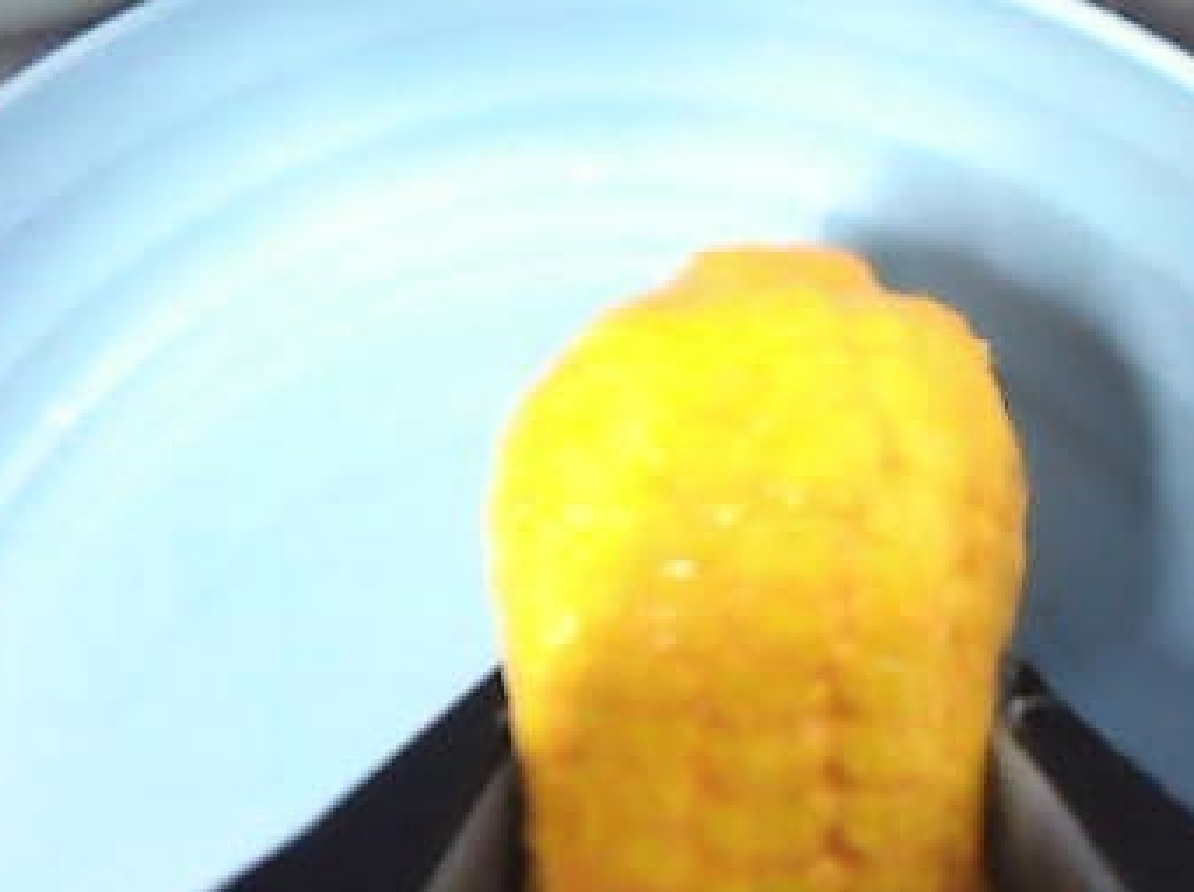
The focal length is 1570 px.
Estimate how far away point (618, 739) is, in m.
0.099
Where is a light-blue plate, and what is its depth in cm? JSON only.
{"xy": [50, 557], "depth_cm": 16.4}
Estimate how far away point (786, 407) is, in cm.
10.2
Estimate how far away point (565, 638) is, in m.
0.101
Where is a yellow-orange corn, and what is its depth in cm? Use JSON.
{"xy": [758, 512], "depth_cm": 9.9}
